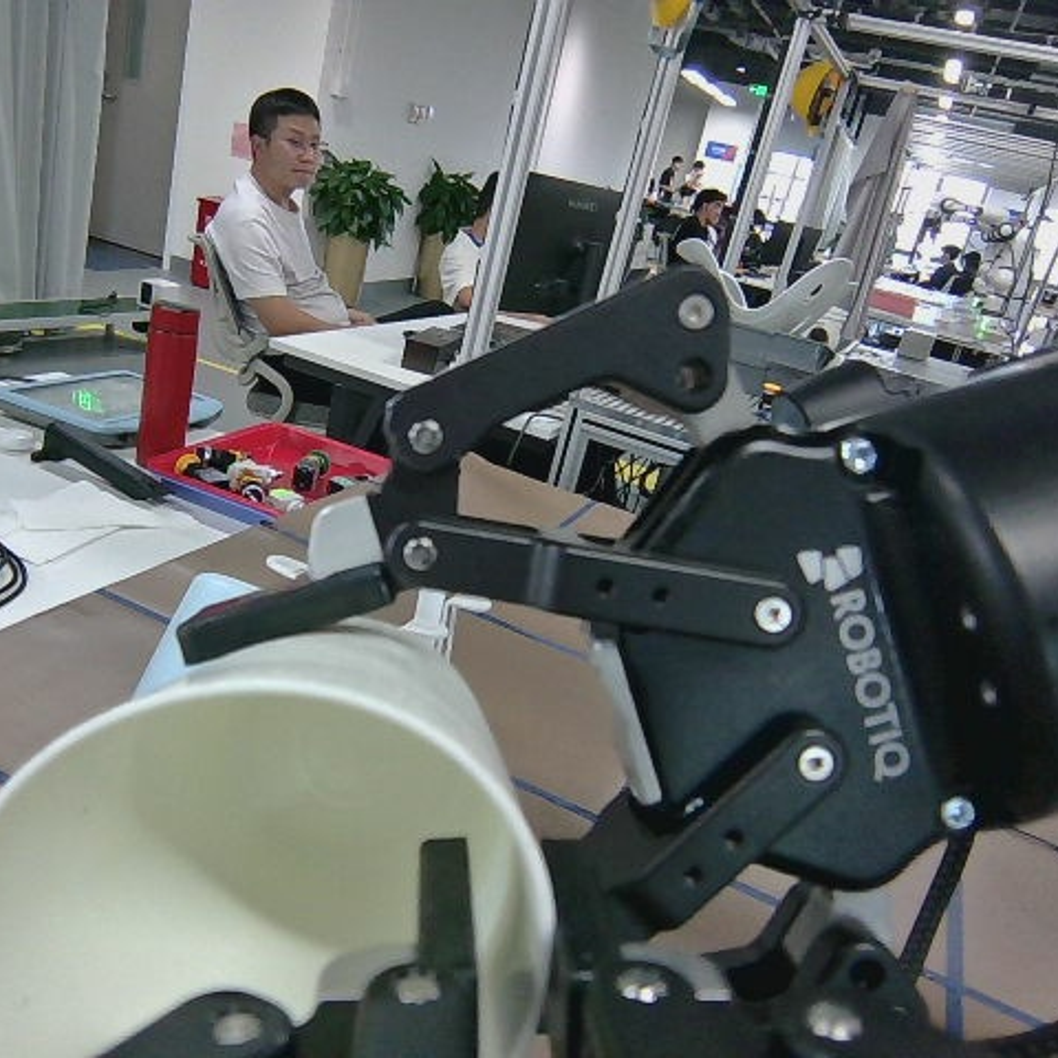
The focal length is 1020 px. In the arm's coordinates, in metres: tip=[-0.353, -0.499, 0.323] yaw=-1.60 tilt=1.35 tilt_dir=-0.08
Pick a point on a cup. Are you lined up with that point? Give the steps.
Cup: pixel (219, 836)
Where the gripper would land, going straight down: (517, 912)
Gap right in the image: about -0.052 m
Gap up in the image: about 0.038 m
Image right, in the arm's axes = (cos(yaw), sin(yaw)) = (cos(-1.60), sin(-1.60)) = (-0.029, -1.000)
Image up, in the arm's axes = (-sin(yaw), cos(yaw)) = (1.000, -0.029)
Move = gap right * image right + gap up * image up = -0.052 * (-0.029, -1.000) + 0.038 * (1.000, -0.029) = (0.040, 0.051) m
Goal = tip + move = (-0.353, -0.499) + (0.040, 0.051) = (-0.313, -0.448) m
Distance to move = sqrt(0.040^2 + 0.051^2) = 0.065 m
Lined up (within 0.02 m)? 0.065 >= 0.02, so no
